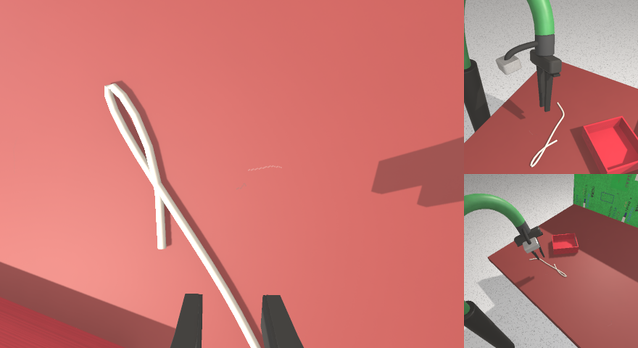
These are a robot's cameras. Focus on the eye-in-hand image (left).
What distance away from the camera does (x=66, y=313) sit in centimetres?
26.4

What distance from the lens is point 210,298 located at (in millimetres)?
237

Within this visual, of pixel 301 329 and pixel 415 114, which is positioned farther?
pixel 301 329

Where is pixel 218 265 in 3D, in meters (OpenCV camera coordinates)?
(-0.008, 0.054, 0.233)

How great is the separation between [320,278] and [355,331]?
3.4 cm

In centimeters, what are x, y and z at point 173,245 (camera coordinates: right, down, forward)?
(-3.5, 4.3, 23.9)

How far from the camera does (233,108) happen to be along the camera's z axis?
221 mm

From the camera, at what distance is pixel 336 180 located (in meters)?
0.212

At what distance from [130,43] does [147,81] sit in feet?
0.081

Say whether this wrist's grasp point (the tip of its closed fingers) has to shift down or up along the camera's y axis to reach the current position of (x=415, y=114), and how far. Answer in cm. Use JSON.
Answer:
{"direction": "up", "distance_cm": 8.1}

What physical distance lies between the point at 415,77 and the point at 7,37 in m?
0.243

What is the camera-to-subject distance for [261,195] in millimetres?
223

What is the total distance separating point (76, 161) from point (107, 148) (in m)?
0.023

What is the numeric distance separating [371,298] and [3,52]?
26.8cm

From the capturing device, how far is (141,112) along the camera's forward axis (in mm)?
235

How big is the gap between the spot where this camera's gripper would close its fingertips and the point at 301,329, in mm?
91

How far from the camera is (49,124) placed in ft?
0.824

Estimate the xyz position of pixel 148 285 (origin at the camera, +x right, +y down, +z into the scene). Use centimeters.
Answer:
(-5.2, 6.9, 24.6)

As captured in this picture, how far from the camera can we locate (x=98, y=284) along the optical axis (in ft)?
0.837

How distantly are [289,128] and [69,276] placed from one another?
17.1cm

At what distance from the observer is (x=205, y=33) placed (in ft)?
0.723
